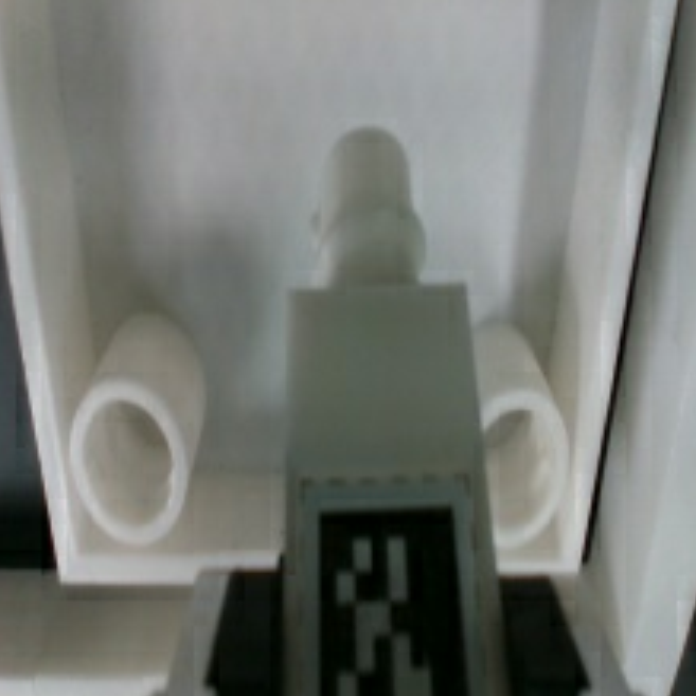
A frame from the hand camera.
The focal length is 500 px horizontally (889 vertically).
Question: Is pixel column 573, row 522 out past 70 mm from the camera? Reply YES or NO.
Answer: YES.

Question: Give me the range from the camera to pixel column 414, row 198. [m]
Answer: 0.160 m.

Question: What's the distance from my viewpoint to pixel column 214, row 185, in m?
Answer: 0.157 m.

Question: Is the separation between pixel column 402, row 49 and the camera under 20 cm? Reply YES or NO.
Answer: YES.

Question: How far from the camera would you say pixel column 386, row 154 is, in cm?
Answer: 9.4 cm.

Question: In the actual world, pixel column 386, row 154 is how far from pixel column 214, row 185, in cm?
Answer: 8.0 cm.

